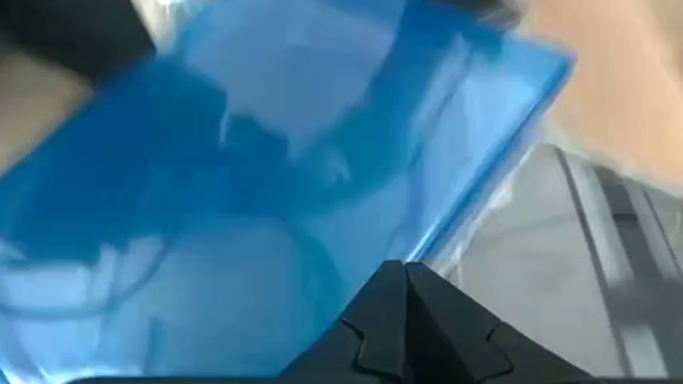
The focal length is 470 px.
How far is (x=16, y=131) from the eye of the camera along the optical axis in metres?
0.19

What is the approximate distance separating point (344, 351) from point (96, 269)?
10.9 cm

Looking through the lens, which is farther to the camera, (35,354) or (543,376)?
(35,354)

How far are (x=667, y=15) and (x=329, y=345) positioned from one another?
0.564 feet

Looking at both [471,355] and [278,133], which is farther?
[278,133]

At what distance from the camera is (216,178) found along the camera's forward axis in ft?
0.51

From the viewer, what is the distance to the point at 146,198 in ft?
0.50

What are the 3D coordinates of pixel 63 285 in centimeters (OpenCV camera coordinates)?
(-8.2, 2.8, 14.2)

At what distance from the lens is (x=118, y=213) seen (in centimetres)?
15.2

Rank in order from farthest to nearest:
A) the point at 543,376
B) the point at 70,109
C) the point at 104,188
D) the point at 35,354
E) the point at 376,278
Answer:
1. the point at 70,109
2. the point at 104,188
3. the point at 35,354
4. the point at 376,278
5. the point at 543,376

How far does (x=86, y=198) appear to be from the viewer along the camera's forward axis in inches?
6.09

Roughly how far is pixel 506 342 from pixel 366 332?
0.065 ft

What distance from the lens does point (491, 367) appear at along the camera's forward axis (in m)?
0.06

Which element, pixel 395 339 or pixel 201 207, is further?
pixel 201 207

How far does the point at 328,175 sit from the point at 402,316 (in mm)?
80

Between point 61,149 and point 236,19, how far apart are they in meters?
0.08

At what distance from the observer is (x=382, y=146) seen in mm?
153

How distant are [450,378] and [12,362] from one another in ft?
0.40

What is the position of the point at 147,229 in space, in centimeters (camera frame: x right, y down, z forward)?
(-6.0, 1.2, 14.9)

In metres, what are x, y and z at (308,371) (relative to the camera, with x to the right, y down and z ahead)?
(-0.004, 0.022, 0.058)

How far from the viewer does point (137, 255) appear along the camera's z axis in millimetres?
145

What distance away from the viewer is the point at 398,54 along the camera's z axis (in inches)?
6.65

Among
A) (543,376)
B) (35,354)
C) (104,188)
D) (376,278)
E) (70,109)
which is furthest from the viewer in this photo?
(70,109)
